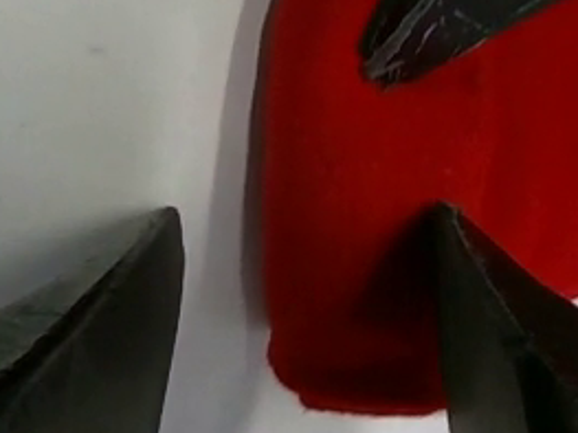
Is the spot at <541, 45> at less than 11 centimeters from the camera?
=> No
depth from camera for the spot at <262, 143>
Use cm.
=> ~15.8 centimeters
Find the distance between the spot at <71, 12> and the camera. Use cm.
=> ~13.4 centimeters
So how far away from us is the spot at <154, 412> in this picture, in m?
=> ~0.131 meters
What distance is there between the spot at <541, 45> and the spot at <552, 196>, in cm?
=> ~3.5 centimeters
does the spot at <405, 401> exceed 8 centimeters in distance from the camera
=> Yes
